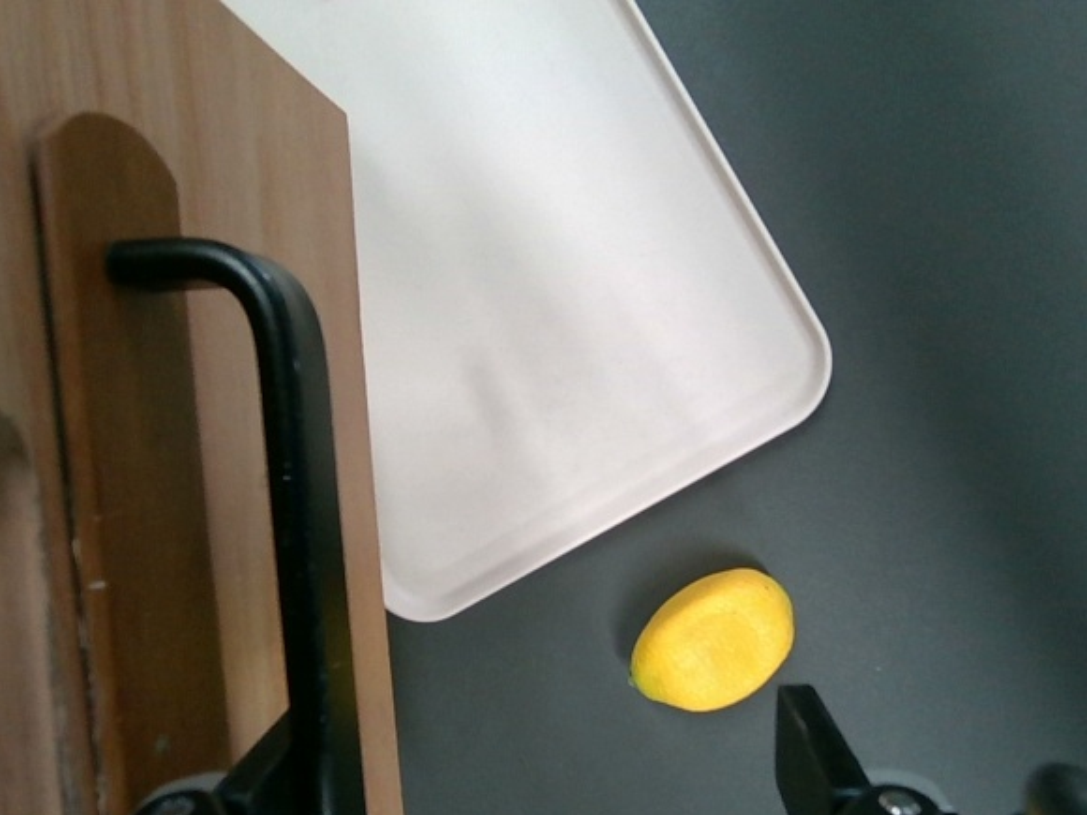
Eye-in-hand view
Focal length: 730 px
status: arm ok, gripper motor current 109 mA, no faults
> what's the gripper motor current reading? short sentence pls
The gripper motor current is 109 mA.
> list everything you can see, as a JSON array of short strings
["wooden panel", "black handle", "white tray", "lemon", "dark grey surface", "black gripper fingers"]
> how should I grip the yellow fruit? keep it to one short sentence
Close gently across its narrower middle so it doesn't roll or get squashed.
> Can you estimate how wide the lemon near column 714, row 639 actually is, in centimeters?
8.2 centimeters.
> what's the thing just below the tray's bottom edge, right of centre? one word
Lemon
